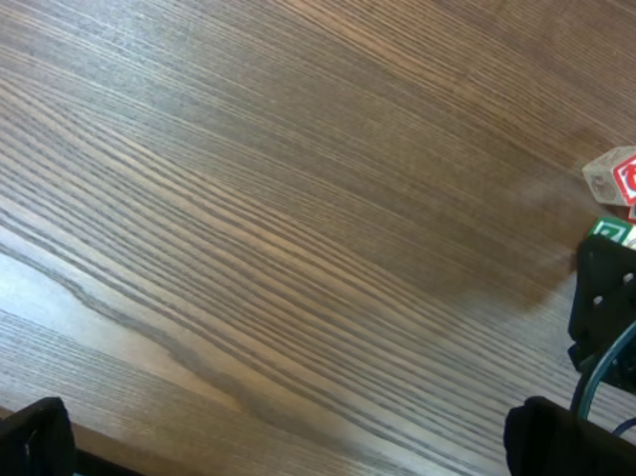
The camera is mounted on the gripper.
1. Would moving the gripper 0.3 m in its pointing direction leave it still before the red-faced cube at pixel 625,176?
no
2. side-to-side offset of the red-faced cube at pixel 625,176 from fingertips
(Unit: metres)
Estimate: 0.215 m right.
